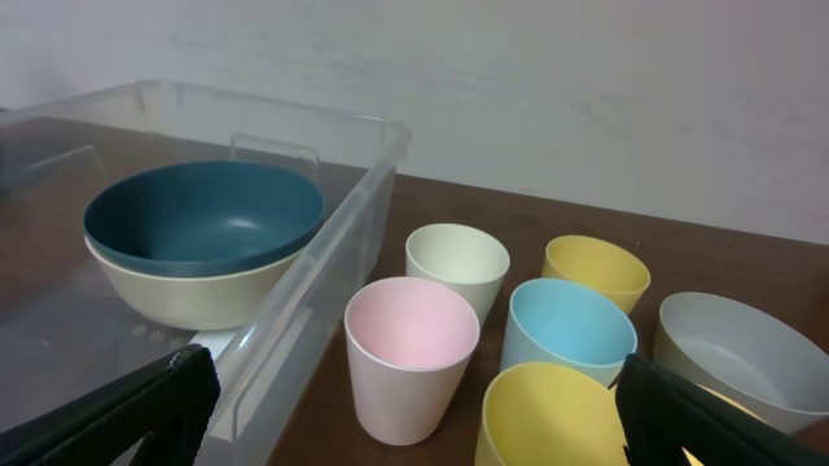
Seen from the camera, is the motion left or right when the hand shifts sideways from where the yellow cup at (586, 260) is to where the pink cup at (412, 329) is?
Left

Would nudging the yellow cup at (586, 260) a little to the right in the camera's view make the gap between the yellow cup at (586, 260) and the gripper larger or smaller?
Larger

